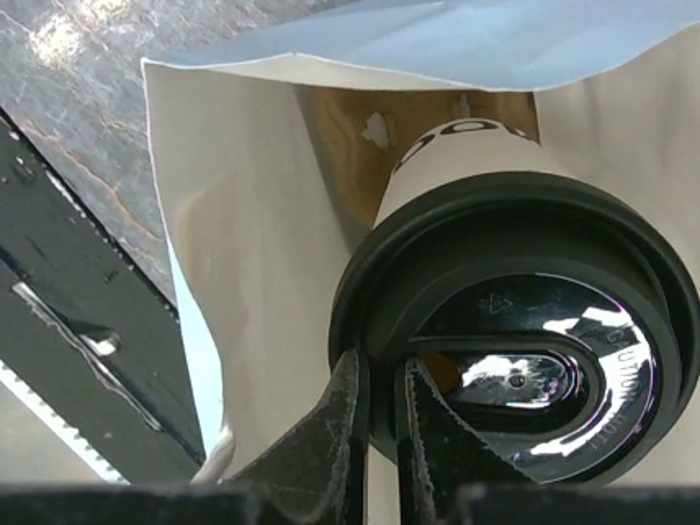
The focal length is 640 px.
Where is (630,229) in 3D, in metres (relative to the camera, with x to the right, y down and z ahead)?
(0.061, -0.007, 0.136)

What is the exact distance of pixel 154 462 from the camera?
45.1 centimetres

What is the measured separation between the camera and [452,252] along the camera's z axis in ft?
0.446

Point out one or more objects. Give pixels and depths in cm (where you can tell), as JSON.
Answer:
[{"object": "open pale blue paper bag", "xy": [525, 31]}, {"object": "takeout coffee", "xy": [519, 318], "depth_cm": 13.9}]

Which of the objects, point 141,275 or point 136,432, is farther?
point 136,432

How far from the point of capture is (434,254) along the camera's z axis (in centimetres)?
13.8

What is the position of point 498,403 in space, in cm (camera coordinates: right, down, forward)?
(3.6, 3.4, 15.1)

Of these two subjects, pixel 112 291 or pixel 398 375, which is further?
pixel 112 291

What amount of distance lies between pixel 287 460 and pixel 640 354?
8.9cm

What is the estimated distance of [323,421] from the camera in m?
0.099

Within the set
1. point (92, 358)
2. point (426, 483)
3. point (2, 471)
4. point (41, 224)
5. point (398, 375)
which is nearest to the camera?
point (426, 483)

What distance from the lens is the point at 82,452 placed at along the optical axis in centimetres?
45.2

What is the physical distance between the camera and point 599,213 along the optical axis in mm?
136

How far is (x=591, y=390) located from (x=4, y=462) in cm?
45.3

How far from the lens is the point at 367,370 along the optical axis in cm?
12.9

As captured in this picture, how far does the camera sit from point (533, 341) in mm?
137

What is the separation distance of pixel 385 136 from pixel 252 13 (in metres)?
0.093

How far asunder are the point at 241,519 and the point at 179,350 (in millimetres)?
402
